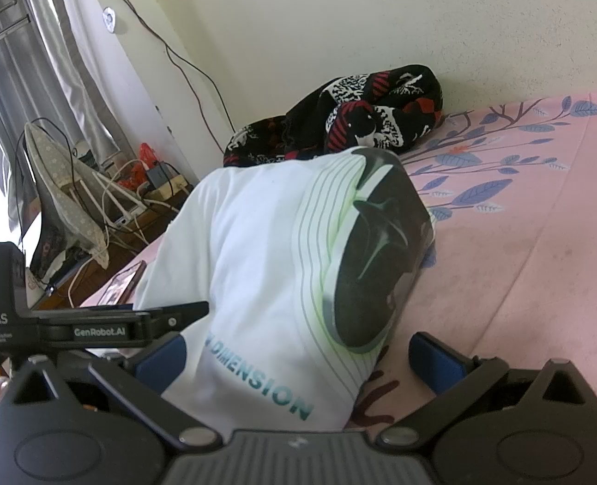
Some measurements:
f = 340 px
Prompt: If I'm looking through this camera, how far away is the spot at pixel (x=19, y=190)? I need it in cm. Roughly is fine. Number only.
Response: 145

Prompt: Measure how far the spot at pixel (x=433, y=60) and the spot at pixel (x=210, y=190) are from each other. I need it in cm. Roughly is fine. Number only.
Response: 36

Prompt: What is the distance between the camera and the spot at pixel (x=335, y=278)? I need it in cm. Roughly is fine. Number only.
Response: 13

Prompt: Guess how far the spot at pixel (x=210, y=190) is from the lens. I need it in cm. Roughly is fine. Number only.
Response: 27

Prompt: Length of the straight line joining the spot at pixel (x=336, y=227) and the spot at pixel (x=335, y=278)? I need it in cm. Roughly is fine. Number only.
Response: 2

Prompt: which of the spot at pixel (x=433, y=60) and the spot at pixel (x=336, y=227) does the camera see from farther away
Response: spot at pixel (x=433, y=60)

